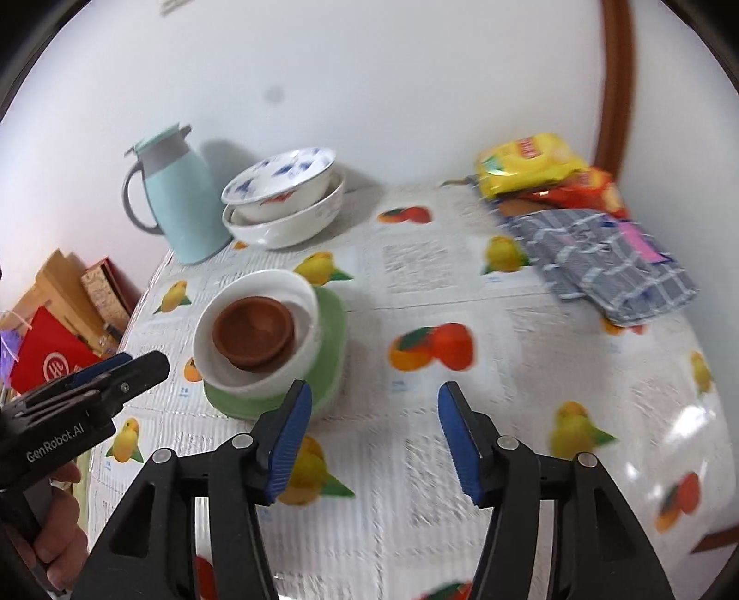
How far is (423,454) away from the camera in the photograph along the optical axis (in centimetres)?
20.9

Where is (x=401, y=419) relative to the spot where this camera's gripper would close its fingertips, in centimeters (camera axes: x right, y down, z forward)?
(2.1, 5.2, 10.2)

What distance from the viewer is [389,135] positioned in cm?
43.5

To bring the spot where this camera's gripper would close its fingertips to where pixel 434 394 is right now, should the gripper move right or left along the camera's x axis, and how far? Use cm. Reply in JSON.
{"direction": "right", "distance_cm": 5.1}

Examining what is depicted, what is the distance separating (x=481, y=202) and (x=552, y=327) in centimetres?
26.4

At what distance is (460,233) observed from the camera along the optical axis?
14.89 inches

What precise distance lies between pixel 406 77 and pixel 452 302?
1.273 feet

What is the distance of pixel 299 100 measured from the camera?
1.208ft

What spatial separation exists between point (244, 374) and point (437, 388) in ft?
0.552

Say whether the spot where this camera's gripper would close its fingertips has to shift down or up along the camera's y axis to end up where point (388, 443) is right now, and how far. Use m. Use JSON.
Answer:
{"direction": "down", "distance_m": 0.070}

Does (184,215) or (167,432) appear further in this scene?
(184,215)

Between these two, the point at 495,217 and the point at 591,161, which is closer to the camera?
the point at 495,217

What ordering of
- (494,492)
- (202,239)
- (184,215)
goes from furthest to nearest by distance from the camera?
(202,239) > (184,215) > (494,492)

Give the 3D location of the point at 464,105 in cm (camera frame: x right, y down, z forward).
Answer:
(16.0, -37.6, 39.2)

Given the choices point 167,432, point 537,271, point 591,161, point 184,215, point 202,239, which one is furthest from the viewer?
point 591,161

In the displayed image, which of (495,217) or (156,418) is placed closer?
(156,418)

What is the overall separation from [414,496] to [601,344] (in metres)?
0.250

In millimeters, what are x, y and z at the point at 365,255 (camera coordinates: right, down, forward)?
(-13, -76, 362)

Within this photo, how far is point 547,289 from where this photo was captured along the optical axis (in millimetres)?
298

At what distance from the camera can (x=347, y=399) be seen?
248 millimetres

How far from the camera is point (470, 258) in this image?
1.129 feet

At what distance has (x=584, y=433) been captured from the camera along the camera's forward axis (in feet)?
0.627

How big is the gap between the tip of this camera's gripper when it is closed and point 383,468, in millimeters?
116

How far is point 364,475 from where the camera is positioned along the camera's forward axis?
0.669ft

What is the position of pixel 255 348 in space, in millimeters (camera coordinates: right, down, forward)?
(-102, 28, 226)

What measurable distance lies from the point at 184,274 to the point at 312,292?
1.082 feet

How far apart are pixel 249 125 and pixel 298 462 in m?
0.516
